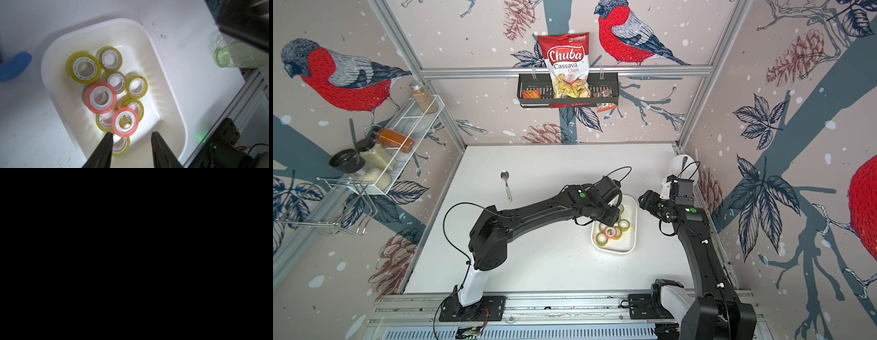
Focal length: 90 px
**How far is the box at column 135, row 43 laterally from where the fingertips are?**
Right: 5 millimetres

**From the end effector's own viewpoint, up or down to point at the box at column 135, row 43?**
Up

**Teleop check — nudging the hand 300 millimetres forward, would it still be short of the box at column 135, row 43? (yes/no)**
No

